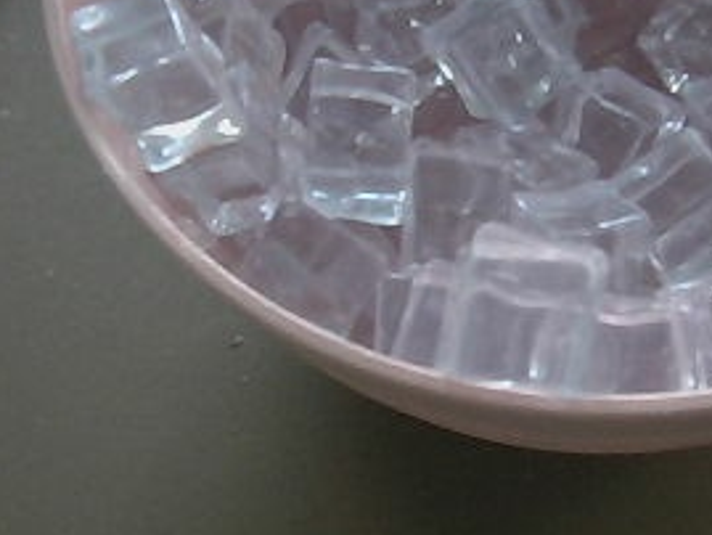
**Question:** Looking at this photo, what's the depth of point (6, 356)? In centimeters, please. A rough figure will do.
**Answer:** It's about 31 centimeters away.

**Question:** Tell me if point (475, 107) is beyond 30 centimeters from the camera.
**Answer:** No

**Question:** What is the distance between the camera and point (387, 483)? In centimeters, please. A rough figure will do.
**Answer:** Maybe 27 centimeters.

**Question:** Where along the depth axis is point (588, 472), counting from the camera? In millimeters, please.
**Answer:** Roughly 265 millimeters from the viewpoint.

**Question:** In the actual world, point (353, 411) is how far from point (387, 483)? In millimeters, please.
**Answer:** Straight line: 20 millimeters.

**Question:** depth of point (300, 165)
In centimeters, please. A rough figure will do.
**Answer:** Looks like 23 centimeters.

